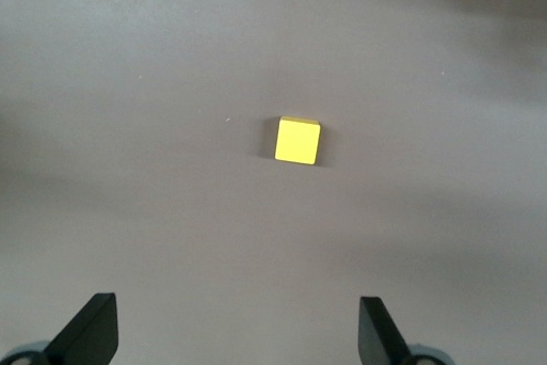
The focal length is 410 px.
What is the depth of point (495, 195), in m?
0.55
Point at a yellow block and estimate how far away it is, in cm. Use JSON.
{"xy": [299, 133], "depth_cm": 51.1}
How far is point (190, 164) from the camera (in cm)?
57.4
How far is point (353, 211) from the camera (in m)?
0.57
